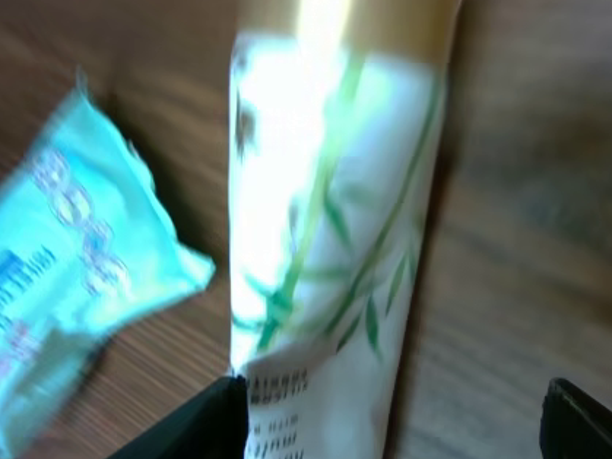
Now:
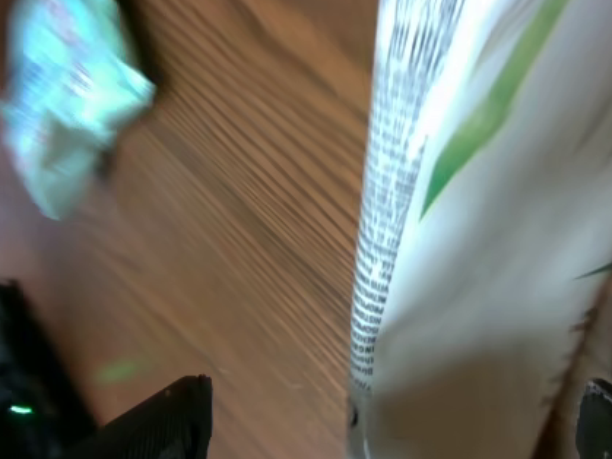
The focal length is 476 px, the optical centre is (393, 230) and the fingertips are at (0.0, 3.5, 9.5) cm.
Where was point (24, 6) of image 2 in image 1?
[9, 192]
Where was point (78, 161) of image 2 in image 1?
[62, 373]
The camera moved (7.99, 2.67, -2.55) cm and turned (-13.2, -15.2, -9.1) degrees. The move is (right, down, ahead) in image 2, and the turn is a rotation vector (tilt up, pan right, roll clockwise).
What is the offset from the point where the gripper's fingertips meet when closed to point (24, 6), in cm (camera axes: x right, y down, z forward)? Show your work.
In image 1: (9, 192)
Lens distortion: small
Corrected for the turn = (9, 192) rotated by (13.2, 15.2, 9.1) degrees = (187, 46)
Parallax in x = 187 − 24 = 163 px
Pixels from centre = 187 − 393 = -206 px
Depth = (focal length × move right − pixels from centre × move ahead) / parallax = (476 × 7.99 − (-206) × (-2.55)) / 163 = (3803.24 − 525.3) / 163 = 3277.94 / 163 = 20.1 cm
Right of the camera ≈ -15.8 cm
Down from the camera ≈ -9.6 cm
Offset = (right, down, depth) − fingertips = (-15.8, -9.6, 20.1) − (0.0, 3.5, 9.5) = (-15.8, -13.1, 10.6) cm
Is that point where the fingertips would close? no
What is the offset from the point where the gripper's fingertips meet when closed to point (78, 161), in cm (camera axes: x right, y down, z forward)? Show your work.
In image 1: (62, 373)
Lens distortion: small
Corrected for the turn = (62, 373) rotated by (13.2, 15.2, 9.1) degrees = (222, 212)
Parallax in x = 222 − 78 = 144 px
Pixels from centre = 222 − 393 = -171 px
Depth = (focal length × move right − pixels from centre × move ahead) / parallax = (476 × 7.99 − (-171) × (-2.55)) / 144 = (3803.24 − 436.05) / 144 = 3367.19 / 144 = 23.4 cm
Right of the camera ≈ -15.7 cm
Down from the camera ≈ -3.4 cm
Offset = (right, down, depth) − fingertips = (-15.7, -3.4, 23.4) − (0.0, 3.5, 9.5) = (-15.7, -6.9, 13.9) cm
Is that point where the fingertips would close? no
